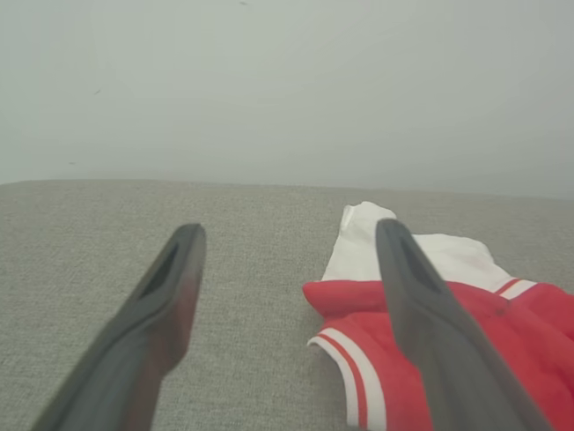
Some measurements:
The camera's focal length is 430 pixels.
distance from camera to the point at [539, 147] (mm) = 575
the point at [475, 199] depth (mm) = 419
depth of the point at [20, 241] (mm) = 357
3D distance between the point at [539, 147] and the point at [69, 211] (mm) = 583
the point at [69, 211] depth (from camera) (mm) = 404
